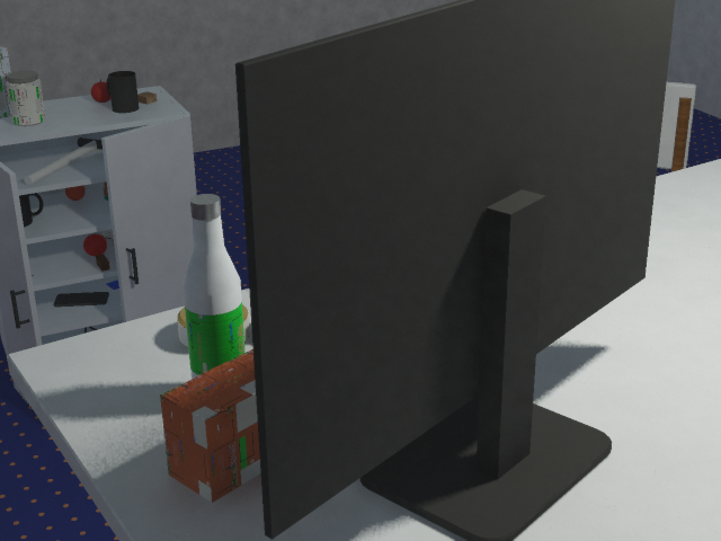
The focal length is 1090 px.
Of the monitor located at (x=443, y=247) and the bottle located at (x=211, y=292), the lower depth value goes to the monitor.
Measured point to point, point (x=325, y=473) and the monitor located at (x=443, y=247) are 20.8 cm apart.
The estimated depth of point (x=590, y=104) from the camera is 102.8 cm.
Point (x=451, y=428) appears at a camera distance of 111.2 cm.
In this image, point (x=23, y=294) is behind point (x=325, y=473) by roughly 184.1 cm.
